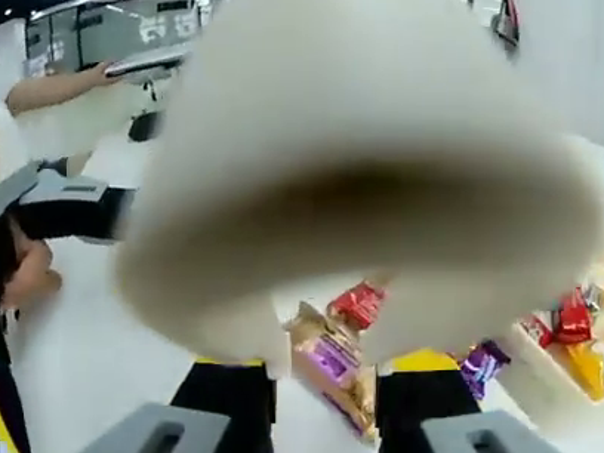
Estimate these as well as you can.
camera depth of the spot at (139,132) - 17.5 inches
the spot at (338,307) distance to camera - 7.3 inches
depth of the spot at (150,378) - 5.9 inches
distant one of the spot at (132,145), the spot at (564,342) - The spot at (132,145)
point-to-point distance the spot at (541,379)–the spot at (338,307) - 5.4 inches
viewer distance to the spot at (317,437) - 5.1 inches
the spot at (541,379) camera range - 5.1 inches
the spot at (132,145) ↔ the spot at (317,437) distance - 18.8 inches
